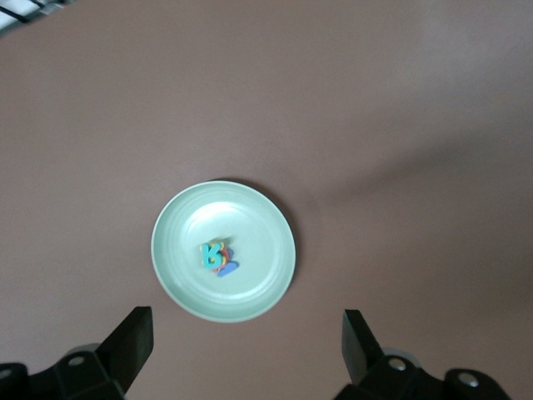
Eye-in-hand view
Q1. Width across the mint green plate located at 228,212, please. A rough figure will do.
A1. Close to 20 cm.

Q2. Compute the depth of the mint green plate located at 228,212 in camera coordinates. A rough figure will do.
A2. Close to 45 cm.

